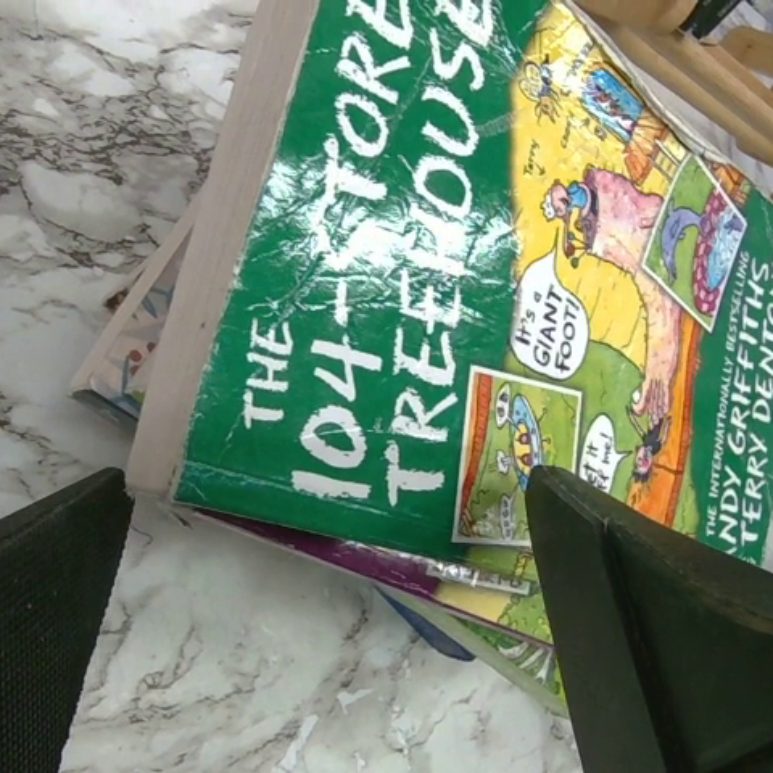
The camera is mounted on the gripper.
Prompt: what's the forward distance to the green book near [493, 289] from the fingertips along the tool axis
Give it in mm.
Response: 33 mm.

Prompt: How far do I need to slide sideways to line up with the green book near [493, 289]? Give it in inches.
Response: Right 1.4 in.

